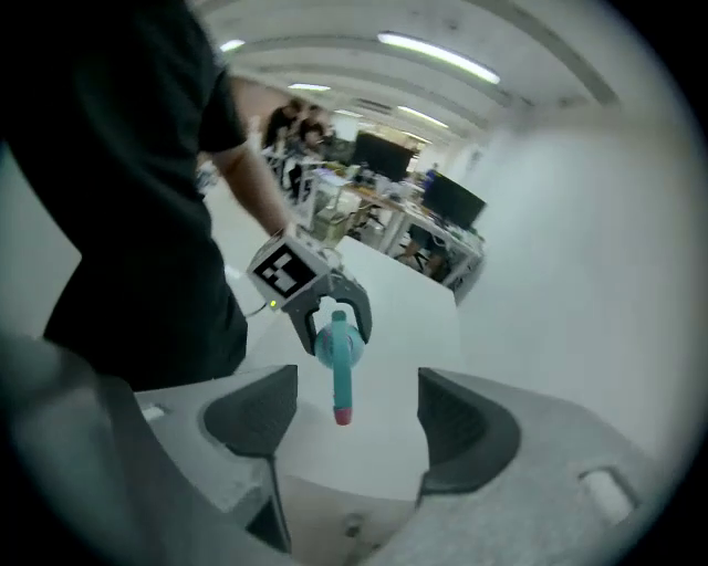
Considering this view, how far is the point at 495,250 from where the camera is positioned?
1.34 m

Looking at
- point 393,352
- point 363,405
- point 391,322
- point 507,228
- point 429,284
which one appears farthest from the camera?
point 507,228

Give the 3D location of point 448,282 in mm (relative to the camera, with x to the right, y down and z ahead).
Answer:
(1009, -26, 1694)

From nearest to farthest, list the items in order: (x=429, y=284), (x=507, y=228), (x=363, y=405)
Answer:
(x=363, y=405), (x=429, y=284), (x=507, y=228)

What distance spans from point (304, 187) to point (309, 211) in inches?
29.88

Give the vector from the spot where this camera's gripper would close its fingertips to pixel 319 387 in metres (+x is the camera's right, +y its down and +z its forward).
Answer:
(-0.070, 0.162, 0.208)

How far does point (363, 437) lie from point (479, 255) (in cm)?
175.9

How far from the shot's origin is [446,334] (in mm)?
547

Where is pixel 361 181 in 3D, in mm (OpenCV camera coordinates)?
(49, -953, 1410)

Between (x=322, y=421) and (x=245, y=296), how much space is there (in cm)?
118.1

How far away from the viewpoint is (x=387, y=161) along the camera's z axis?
137.5 centimetres

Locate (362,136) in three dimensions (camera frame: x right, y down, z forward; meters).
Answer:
(0.060, -1.380, 1.261)

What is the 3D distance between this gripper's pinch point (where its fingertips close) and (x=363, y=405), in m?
0.30

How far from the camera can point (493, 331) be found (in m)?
1.04

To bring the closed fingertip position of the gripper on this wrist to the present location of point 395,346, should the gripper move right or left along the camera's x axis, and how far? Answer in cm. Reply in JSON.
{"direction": "right", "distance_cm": 11.7}

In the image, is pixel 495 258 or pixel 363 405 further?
pixel 495 258

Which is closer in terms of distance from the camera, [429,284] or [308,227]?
[429,284]

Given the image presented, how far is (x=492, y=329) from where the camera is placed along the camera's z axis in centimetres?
105.8

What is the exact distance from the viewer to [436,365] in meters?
0.45

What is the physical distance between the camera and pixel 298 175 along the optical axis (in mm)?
2173

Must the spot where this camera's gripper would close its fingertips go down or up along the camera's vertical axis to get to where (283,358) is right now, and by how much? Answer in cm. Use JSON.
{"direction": "down", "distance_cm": 10.7}

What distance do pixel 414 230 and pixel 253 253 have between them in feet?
5.63

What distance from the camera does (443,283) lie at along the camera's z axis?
1751 mm

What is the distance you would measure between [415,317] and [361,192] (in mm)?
1297

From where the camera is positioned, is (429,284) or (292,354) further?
(429,284)

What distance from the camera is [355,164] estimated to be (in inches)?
57.36

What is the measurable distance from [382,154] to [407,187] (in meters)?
0.40
